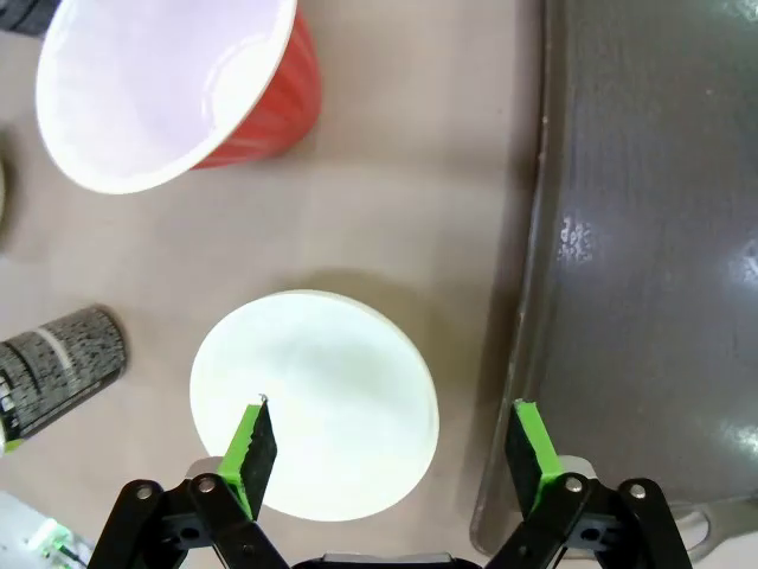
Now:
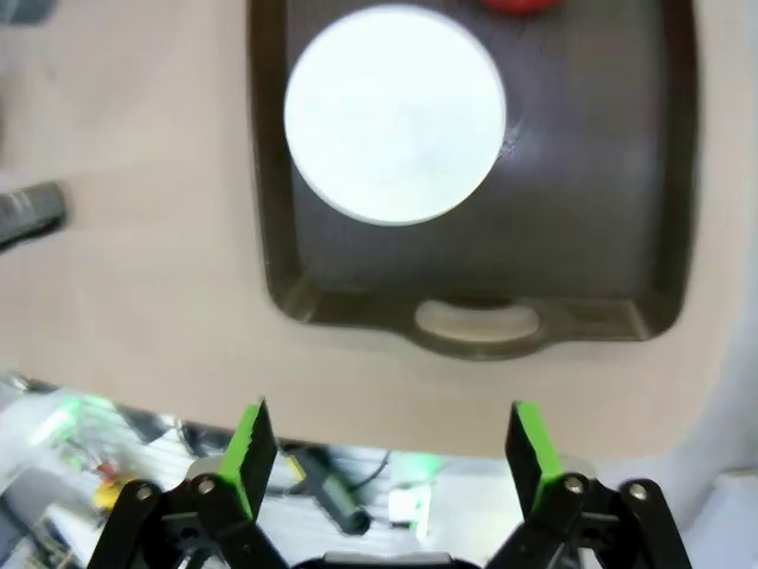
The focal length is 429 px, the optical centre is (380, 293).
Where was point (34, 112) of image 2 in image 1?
[68, 189]
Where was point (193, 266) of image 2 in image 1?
hidden
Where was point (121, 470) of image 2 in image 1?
out of view
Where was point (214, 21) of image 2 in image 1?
[438, 142]
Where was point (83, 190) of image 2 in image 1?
[153, 337]
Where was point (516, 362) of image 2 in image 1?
hidden
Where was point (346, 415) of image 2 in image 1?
out of view
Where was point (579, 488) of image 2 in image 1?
on the gripper
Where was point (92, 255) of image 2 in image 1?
[162, 425]
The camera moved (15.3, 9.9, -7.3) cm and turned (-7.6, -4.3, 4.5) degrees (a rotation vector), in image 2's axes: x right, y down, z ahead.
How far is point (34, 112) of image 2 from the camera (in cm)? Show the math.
In image 1: (68, 189)
Lens distortion: too large to triangulate
Estimated depth ≈ 29.6 cm
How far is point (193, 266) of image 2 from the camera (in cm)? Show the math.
In image 1: hidden, so can't triangulate
Estimated depth ≈ 32.4 cm
